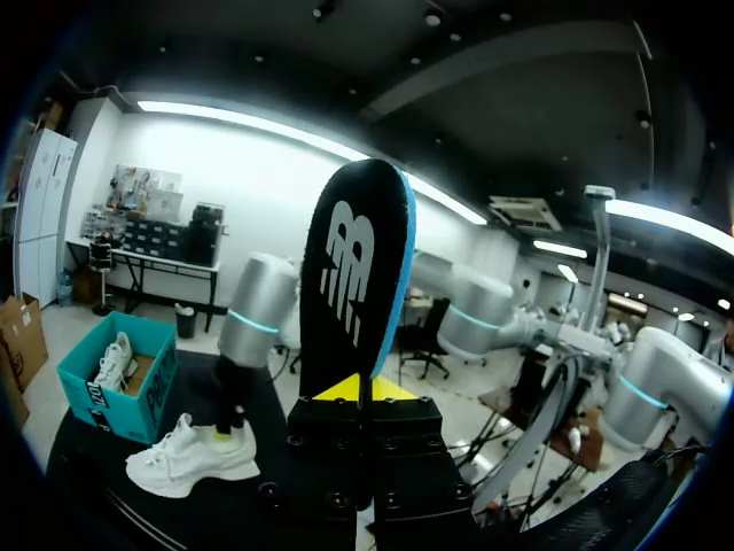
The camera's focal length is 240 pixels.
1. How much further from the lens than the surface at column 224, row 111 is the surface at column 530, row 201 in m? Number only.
0.83
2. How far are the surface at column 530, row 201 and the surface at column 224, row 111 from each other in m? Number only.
3.99
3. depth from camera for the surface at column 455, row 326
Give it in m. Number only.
0.46
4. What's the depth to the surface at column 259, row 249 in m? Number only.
2.84
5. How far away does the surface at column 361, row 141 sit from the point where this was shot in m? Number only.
2.86
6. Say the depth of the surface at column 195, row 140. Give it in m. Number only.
2.12
